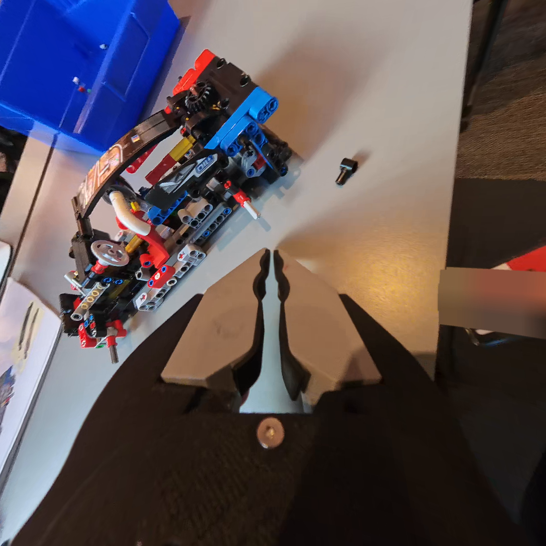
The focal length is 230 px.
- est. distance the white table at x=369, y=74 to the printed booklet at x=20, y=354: 48 cm.
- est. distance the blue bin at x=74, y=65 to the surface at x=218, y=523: 63 cm.
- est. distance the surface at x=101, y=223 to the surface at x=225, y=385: 30 cm.
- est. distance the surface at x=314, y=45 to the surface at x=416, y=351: 23 cm.
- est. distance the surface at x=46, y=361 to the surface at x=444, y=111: 43 cm.
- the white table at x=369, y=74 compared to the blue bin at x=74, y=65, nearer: The white table.
